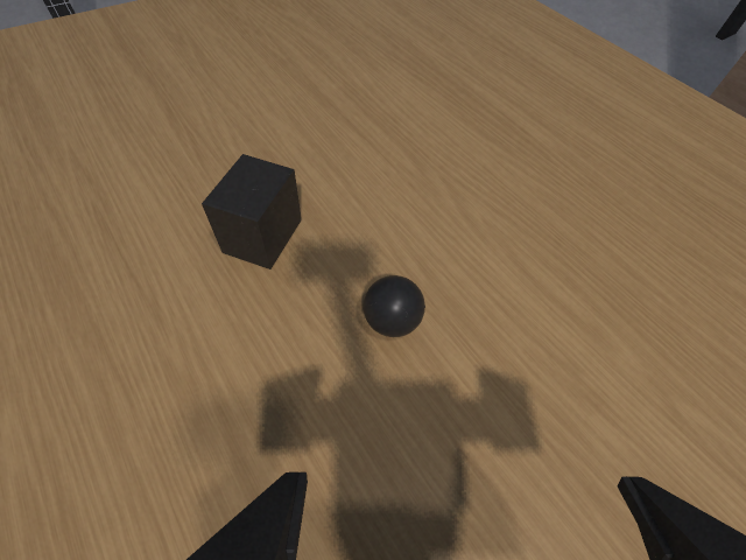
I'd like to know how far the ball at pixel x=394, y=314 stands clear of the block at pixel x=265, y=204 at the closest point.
8 cm.
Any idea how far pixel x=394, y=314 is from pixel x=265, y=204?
11 cm.
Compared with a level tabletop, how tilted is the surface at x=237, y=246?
90 deg.
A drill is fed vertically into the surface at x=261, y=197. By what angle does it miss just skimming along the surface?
90 deg.
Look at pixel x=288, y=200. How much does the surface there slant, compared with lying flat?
90 deg.
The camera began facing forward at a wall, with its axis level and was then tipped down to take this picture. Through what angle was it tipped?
57 deg.
